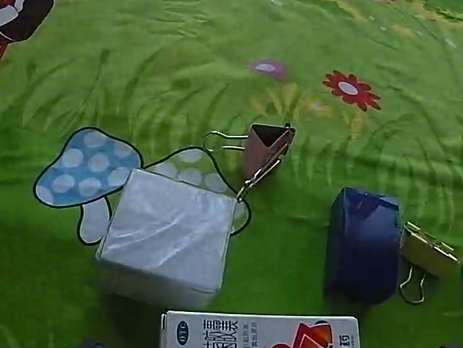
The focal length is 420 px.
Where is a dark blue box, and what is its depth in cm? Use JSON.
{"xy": [362, 245], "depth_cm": 18.1}
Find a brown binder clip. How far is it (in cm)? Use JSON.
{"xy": [265, 153], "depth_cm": 18.7}
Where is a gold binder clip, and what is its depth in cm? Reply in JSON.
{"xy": [425, 262], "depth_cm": 20.7}
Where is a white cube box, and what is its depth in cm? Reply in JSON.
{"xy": [167, 246], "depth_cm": 14.3}
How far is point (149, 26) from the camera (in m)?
0.248
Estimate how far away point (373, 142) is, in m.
0.247
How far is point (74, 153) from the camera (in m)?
0.191
